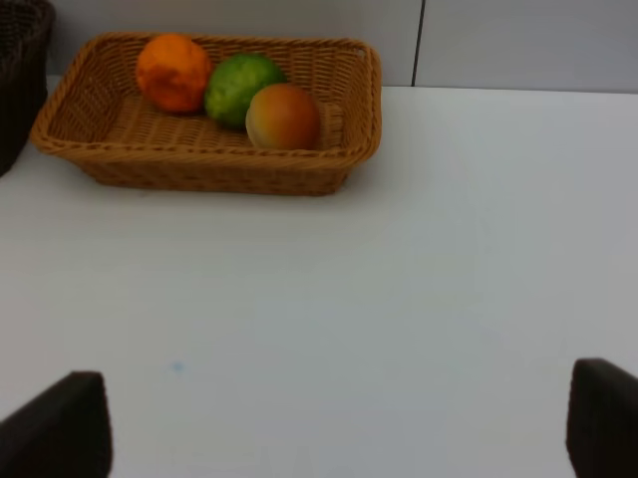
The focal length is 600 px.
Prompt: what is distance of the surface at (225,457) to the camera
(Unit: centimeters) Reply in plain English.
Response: The distance from the camera to the surface at (225,457) is 38.9 cm.

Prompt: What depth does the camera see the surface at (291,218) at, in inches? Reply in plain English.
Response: Relative to the camera, the surface at (291,218) sits at a depth of 21.2 in.

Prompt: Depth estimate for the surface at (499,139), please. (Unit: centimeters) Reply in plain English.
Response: The surface at (499,139) appears at a camera distance of 61.6 cm.

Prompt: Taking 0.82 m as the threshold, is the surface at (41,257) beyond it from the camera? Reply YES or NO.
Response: NO

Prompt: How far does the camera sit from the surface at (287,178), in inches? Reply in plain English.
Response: The camera sees the surface at (287,178) at a depth of 20.7 in.

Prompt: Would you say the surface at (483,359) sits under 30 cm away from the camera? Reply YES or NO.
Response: NO

